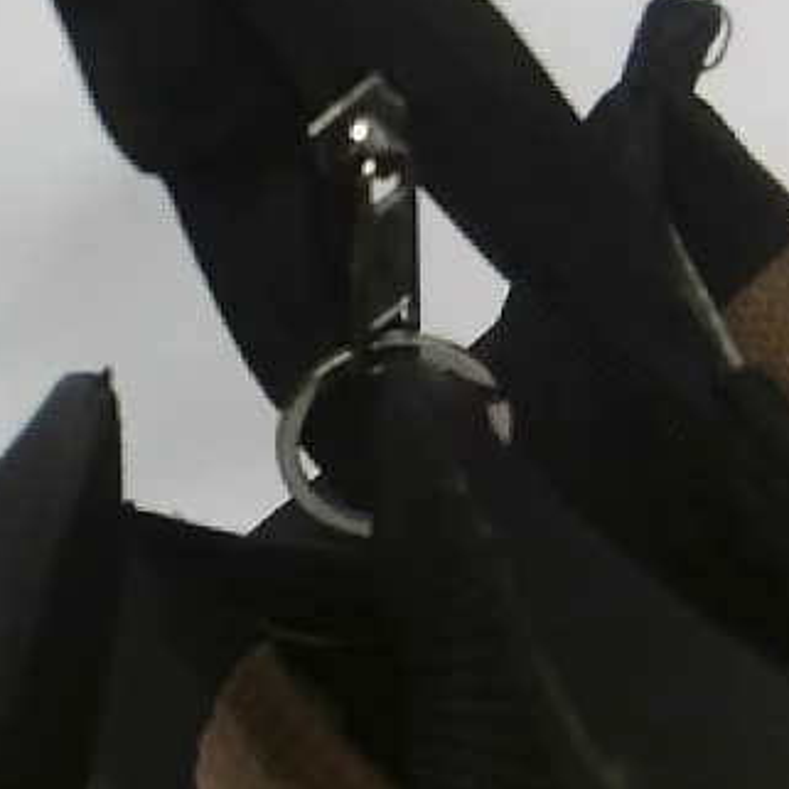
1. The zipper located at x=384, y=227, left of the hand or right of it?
right
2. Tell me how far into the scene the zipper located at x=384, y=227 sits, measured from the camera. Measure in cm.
10.6 centimetres
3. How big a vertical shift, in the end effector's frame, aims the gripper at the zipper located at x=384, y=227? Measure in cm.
up 2.9 centimetres
